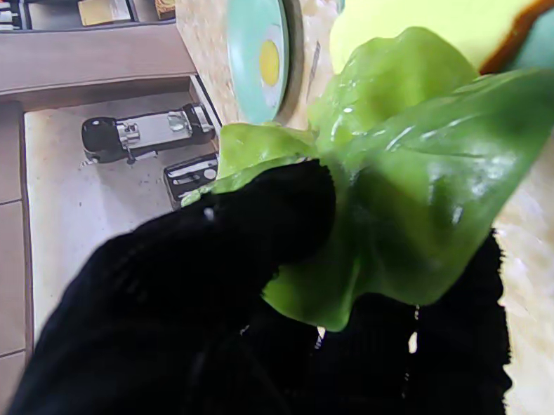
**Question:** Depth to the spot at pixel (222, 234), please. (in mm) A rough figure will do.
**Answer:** 69mm

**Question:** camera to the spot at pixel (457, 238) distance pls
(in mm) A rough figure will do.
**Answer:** 90mm

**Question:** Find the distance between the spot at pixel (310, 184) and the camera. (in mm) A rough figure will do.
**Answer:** 94mm

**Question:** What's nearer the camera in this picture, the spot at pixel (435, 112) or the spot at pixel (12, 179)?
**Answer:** The spot at pixel (435, 112)

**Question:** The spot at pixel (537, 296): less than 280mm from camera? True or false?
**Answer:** True

